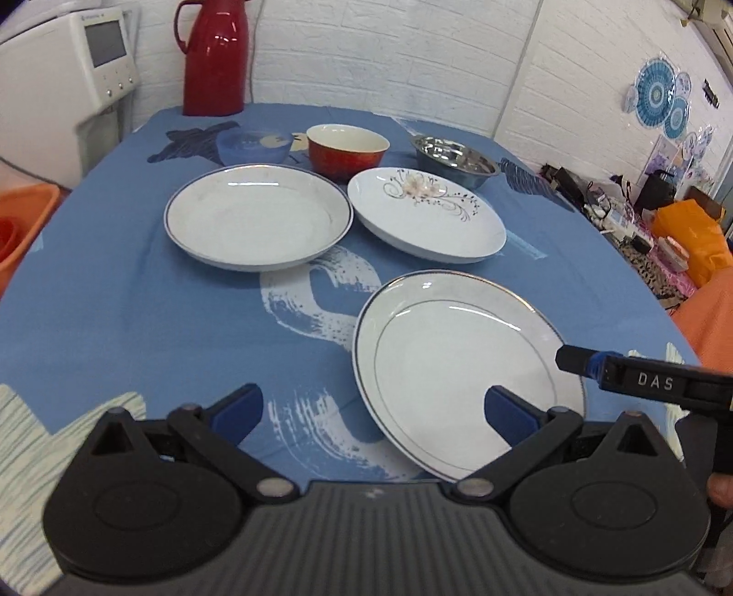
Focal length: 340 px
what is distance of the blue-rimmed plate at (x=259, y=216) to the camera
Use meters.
~0.320m
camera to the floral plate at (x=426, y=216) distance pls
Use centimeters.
~40.1cm
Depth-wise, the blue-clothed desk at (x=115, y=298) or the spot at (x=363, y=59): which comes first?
The blue-clothed desk at (x=115, y=298)
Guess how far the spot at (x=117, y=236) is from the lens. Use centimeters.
~26.5cm
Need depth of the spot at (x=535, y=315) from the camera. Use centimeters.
~27.5cm
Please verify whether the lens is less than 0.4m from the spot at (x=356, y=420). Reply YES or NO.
YES
